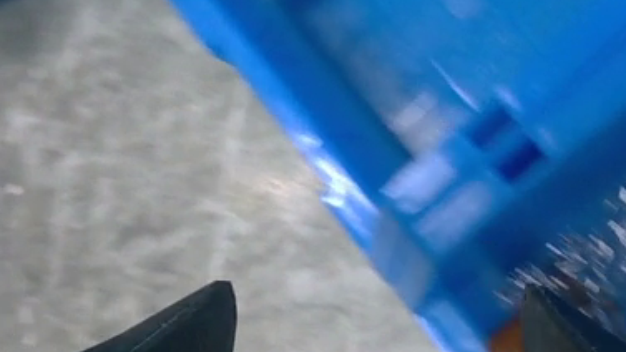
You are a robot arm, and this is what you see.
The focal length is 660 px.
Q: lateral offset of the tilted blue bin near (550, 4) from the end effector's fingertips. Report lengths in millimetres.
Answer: right: 63 millimetres
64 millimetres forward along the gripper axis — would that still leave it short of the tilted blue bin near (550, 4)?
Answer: yes
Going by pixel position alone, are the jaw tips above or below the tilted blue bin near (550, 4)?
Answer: below
